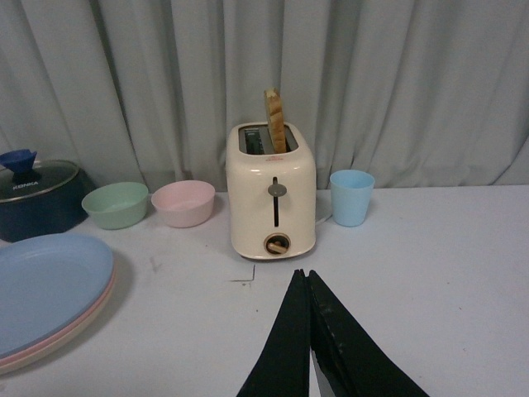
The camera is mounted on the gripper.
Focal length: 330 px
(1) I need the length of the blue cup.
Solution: Around 103 mm, longest side.
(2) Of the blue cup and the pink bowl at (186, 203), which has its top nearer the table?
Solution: The pink bowl is less tall.
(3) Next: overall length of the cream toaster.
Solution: Around 183 mm long.
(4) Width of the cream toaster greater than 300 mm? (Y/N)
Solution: N
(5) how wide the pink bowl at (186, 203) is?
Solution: Something like 112 mm.
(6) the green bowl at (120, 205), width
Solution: Something like 113 mm.
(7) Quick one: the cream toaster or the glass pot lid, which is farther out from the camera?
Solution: That would be the glass pot lid.
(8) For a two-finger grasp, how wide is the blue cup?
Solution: I'd say 65 mm.
